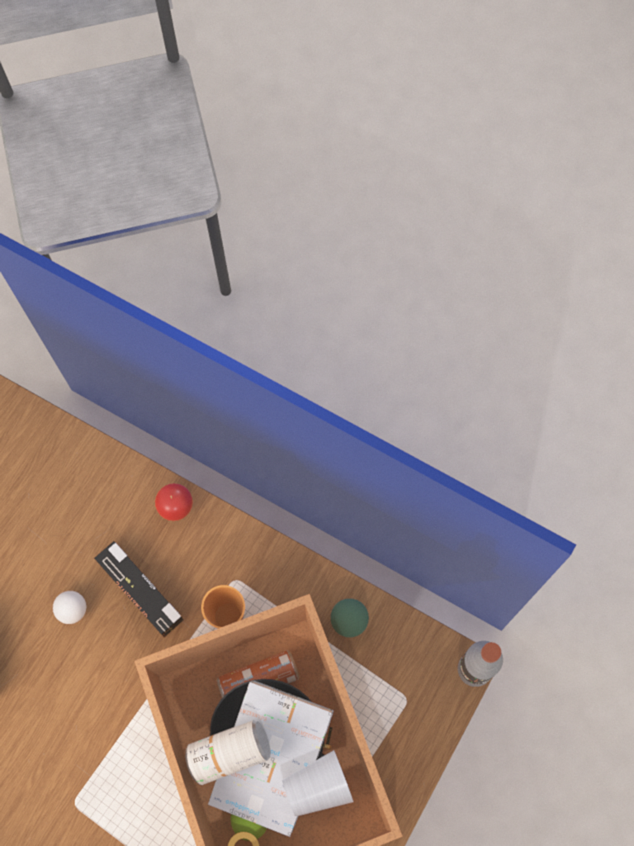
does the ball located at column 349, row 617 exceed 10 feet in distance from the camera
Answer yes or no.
no
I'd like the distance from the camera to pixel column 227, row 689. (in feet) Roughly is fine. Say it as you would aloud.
seven feet
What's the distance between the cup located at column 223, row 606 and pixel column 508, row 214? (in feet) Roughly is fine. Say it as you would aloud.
five feet
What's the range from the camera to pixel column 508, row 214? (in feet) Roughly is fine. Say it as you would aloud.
ten feet
